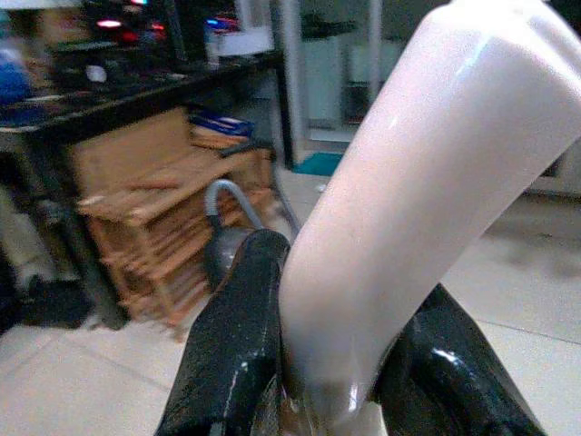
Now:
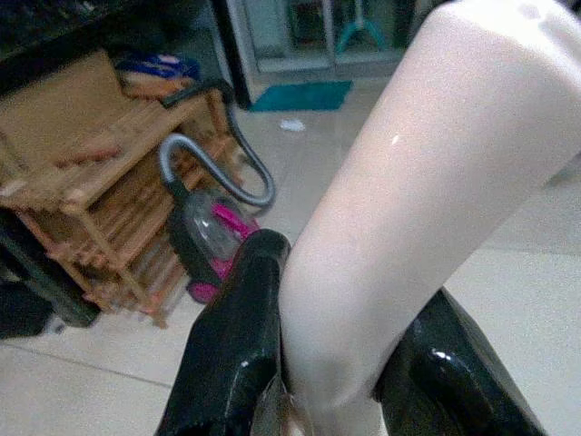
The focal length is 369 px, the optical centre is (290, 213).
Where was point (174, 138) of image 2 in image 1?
[223, 182]
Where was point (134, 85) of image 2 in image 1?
[199, 137]
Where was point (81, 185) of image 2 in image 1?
[143, 206]
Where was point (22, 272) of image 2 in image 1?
[80, 270]
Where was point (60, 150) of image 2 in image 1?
[132, 177]
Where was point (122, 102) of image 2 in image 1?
[187, 148]
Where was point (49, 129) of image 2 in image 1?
[128, 160]
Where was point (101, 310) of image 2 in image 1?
[131, 317]
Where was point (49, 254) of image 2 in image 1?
[103, 259]
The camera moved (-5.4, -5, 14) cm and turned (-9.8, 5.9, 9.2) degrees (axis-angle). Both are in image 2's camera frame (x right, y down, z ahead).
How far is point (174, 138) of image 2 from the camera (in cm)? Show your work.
Match in image 1: (223, 182)
Lens distortion: small
Corrected for the turn = (223, 182) rotated by (9.8, -5.9, -9.2) degrees = (171, 130)
Disparity in y = 130 − 138 = -8 px, too small to triangulate
Estimated depth ≈ 89.9 cm
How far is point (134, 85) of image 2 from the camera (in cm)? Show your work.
Match in image 1: (199, 137)
Lens distortion: small
Corrected for the turn = (199, 137) rotated by (9.8, -5.9, -9.2) degrees = (134, 85)
Disparity in x = 134 − 134 = 0 px, too small to triangulate
Estimated depth ≈ 111.1 cm
